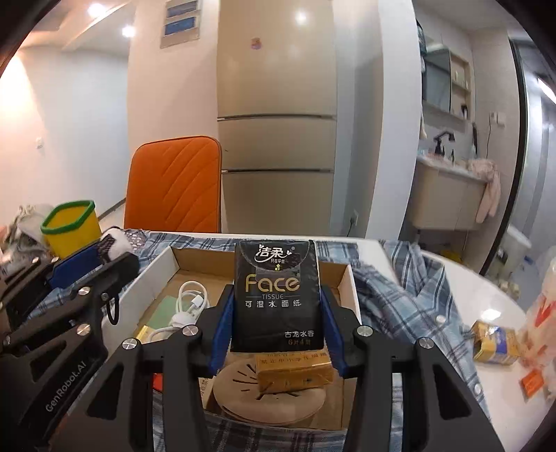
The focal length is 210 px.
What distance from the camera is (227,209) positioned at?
1015mm

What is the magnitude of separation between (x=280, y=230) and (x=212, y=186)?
661 millimetres

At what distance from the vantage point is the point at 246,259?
0.382 ft

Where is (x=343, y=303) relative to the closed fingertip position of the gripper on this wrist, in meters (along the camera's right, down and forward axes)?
(0.073, 0.040, 0.093)

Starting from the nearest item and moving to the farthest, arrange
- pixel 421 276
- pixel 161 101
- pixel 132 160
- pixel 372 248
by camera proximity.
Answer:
pixel 421 276, pixel 372 248, pixel 132 160, pixel 161 101

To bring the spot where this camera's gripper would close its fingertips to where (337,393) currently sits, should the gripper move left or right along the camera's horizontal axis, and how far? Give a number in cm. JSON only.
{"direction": "right", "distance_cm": 5.1}

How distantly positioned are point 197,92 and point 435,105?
1.715 m

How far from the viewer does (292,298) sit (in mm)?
105

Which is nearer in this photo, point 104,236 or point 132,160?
point 104,236

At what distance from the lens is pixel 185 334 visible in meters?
0.072

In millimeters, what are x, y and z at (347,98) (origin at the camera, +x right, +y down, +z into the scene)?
(467, -906, 1160)

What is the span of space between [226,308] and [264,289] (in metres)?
0.023

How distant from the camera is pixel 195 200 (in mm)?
431

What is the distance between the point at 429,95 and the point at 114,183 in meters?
3.713

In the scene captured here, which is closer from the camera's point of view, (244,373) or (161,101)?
(244,373)

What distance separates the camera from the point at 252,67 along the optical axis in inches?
26.86

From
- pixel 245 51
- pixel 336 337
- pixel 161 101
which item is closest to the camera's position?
pixel 336 337

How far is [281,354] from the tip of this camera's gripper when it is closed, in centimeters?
5.0

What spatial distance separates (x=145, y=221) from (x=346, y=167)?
1.315m

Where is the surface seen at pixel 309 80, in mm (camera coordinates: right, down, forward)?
(133, -639, 709)

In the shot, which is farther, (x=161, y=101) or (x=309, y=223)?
(x=161, y=101)

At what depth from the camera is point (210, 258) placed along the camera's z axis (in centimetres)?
26.6

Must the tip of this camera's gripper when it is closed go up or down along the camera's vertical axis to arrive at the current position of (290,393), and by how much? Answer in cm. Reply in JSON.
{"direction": "down", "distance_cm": 6.9}

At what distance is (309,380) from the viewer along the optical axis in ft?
0.382

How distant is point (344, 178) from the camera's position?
56.83 inches

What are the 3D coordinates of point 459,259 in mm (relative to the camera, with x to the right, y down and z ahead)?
(1657, 229, 1408)

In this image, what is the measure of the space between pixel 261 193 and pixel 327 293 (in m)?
0.890
